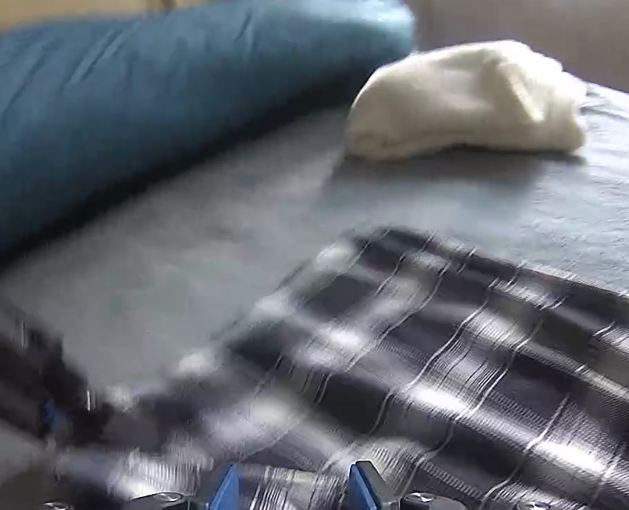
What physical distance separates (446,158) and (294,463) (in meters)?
0.333

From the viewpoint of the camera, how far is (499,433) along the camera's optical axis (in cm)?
18.5

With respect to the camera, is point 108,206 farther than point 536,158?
Yes

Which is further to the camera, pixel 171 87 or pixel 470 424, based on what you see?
pixel 171 87

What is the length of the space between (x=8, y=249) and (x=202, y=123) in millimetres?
269

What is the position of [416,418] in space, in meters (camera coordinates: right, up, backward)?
(0.042, -0.066, -0.202)

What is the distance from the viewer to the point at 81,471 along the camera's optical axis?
0.198 m

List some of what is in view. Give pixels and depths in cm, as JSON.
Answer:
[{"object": "folded white cloth", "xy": [467, 103], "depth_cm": 44.2}, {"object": "teal duvet", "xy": [56, 103], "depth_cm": 51.2}, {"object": "plaid garment", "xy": [543, 375], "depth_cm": 20.2}]

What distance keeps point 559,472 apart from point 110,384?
251 mm

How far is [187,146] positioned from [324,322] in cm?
39.8

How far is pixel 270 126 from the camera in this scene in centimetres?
67.0

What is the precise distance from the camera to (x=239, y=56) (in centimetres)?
59.3

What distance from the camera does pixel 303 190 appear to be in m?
0.464

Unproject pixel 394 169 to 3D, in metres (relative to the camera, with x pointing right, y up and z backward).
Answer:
(0.071, 0.078, -0.457)

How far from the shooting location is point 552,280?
241 mm

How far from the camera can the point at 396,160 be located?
0.476 meters

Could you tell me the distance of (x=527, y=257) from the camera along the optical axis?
29.7cm

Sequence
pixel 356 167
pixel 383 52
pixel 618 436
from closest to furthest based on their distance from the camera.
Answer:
pixel 618 436, pixel 356 167, pixel 383 52
